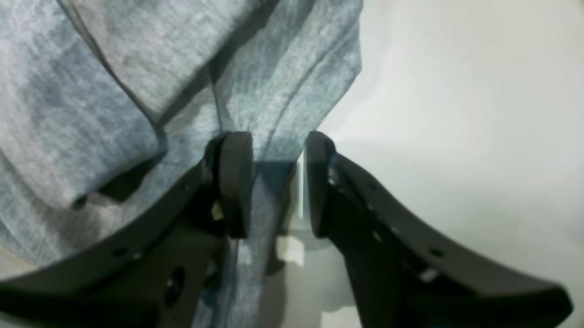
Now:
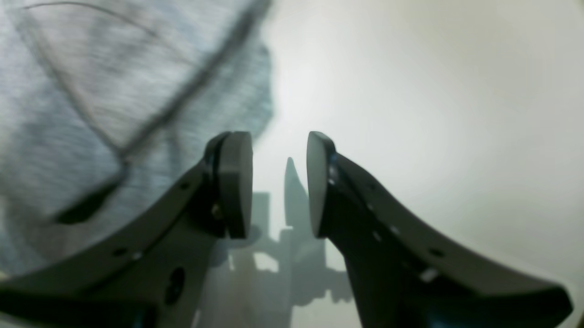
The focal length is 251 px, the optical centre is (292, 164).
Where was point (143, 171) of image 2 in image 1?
[175, 143]
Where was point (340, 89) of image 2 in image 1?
[444, 32]
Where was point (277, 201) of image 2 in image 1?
hidden
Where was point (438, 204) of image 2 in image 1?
[562, 202]
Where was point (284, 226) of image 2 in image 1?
hidden
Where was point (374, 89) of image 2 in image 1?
[495, 34]
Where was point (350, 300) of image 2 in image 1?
hidden
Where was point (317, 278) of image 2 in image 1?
hidden
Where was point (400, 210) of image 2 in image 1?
on the gripper
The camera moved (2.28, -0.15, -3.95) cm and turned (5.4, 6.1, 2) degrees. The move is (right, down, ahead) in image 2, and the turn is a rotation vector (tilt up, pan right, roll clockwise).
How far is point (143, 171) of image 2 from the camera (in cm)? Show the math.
Same point in image 1: (175, 143)
Lens distortion: small
Corrected for the turn = (175, 143) rotated by (-5.4, -6.1, -2) degrees = (141, 171)
Disparity in x = 141 - 143 = -2 px, too small to triangulate
Estimated depth ~ 15.2 cm
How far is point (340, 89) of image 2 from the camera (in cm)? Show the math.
Same point in image 1: (444, 32)
Lens distortion: small
Corrected for the turn = (444, 32) rotated by (-5.4, -6.1, -2) degrees = (400, 63)
Disparity in x = 400 - 340 = 60 px
Pixels from centre = 400 - 292 = 108 px
Depth = (focal length * move right - pixels from centre * move ahead) / disparity = (251 * 2.28 - 108 * (-3.95)) / 60 = (572.28 - (-426.6)) / 60 = 998.88 / 60 = 16.6 cm
